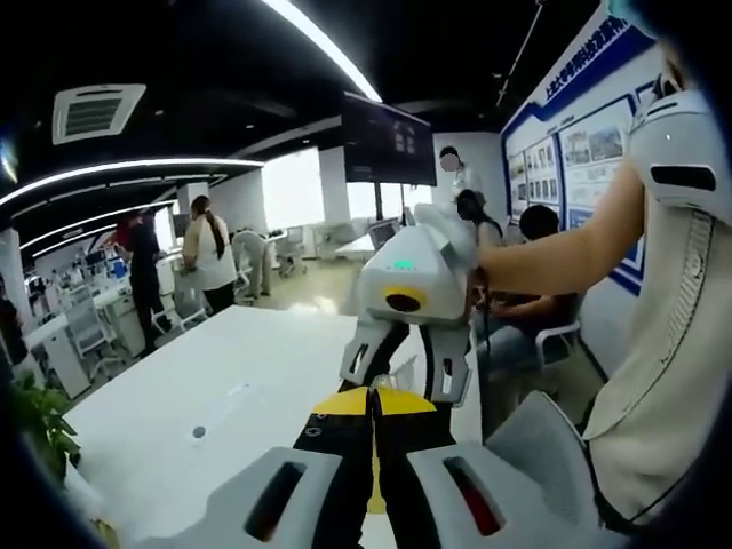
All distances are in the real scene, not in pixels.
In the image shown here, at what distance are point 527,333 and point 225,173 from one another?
6.92 meters

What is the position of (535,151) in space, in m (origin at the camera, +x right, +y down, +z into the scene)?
(2.055, -1.532, 2.209)

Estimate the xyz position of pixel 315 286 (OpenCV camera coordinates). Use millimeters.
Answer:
(-901, 193, 3840)

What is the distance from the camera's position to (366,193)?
4746 mm

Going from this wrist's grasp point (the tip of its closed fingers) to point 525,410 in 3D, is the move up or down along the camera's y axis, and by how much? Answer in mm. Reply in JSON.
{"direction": "down", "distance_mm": 172}

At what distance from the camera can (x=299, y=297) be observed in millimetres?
3403

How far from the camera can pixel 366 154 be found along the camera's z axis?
2.631 ft

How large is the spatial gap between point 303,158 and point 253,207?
180.6 centimetres

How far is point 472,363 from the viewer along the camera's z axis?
594mm

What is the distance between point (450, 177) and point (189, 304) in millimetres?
4523

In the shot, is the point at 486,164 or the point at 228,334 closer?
the point at 228,334

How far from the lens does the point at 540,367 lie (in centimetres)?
90.5

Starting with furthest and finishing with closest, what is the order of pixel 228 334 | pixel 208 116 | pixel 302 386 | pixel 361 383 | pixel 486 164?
pixel 486 164 > pixel 208 116 > pixel 228 334 > pixel 302 386 > pixel 361 383

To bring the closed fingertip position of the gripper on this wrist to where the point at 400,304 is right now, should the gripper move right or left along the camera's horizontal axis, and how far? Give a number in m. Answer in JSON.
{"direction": "right", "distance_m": 0.022}

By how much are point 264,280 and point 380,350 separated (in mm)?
3923

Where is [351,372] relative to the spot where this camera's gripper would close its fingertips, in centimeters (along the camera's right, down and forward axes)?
(-1.3, 2.9, 6.2)

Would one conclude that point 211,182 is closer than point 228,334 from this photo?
No

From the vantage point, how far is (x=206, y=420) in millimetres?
415

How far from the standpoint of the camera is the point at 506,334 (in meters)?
1.02

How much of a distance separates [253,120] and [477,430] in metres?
4.46

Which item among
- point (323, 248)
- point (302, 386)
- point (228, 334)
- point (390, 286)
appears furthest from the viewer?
point (323, 248)

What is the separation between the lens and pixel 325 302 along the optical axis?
316.2cm

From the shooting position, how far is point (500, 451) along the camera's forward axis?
11.58 inches

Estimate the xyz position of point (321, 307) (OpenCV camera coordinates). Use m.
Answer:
(-0.622, 0.413, 3.019)

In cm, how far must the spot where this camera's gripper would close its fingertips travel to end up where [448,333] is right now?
8.4

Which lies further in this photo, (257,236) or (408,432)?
(257,236)

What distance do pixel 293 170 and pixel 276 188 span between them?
59.9 centimetres
